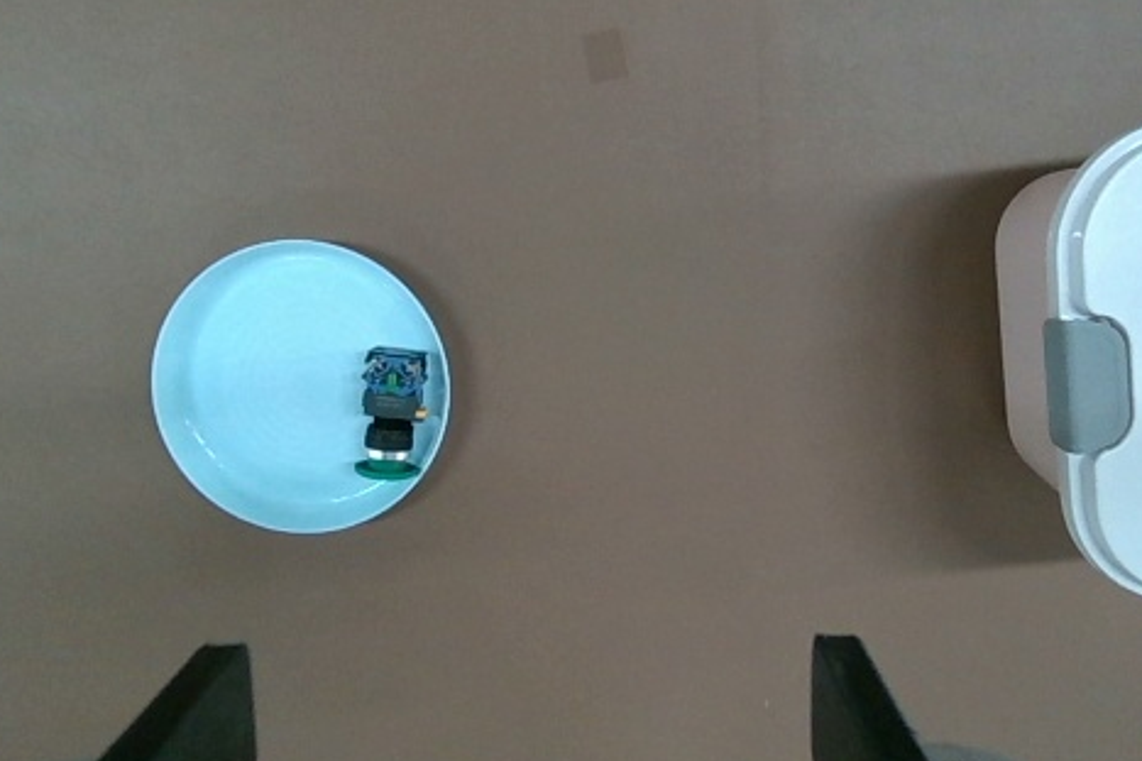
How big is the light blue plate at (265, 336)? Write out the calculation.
Physical size ≈ 18.2 cm
Edge pixels: (152, 386), (446, 386)
Size in the image = 446 − 152 = 294 px
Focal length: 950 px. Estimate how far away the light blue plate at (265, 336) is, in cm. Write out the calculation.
Depth = focal length × physical size ÷ size in the image = 950 × 18.2 ÷ 294 = 58.8 cm
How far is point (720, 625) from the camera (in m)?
0.617
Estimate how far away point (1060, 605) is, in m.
0.615
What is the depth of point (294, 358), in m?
0.598
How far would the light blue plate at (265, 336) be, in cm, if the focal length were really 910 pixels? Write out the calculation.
Depth = focal length × physical size ÷ size in the image = 910 × 18.2 ÷ 294 = 56.3 cm
